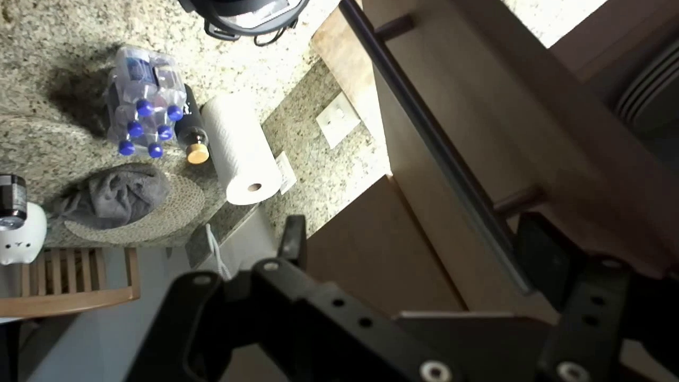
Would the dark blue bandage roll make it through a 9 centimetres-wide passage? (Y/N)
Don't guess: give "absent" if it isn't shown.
absent
